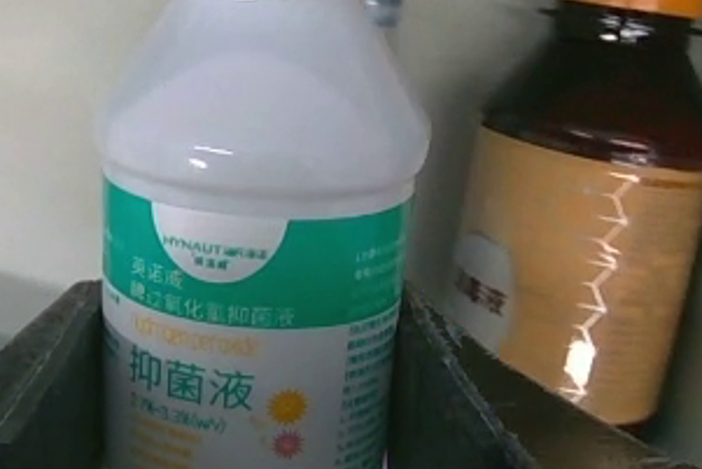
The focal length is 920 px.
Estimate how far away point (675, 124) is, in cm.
15.6
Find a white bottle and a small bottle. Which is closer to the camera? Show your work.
White bottle: pixel (262, 136), depth: about 10.5 cm
Small bottle: pixel (598, 143), depth: about 15.9 cm
Depths: 10.5 < 15.9
Closer: white bottle
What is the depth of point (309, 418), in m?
0.12
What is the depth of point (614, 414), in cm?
16.6
